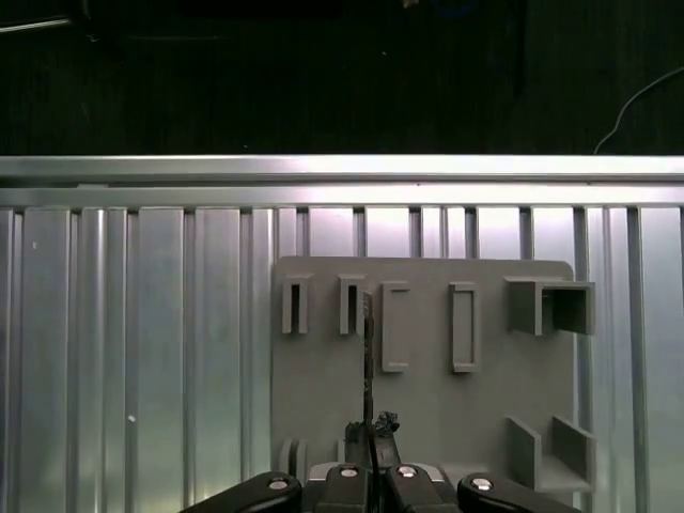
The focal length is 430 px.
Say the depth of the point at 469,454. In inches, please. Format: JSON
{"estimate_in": 11.3}
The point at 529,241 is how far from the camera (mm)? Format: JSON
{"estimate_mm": 301}
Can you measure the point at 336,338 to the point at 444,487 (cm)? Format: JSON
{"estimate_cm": 18.0}
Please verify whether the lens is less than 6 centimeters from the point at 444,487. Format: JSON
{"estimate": false}
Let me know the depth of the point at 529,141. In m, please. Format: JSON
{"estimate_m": 1.118}
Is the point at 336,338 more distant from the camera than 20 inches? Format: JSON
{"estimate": false}
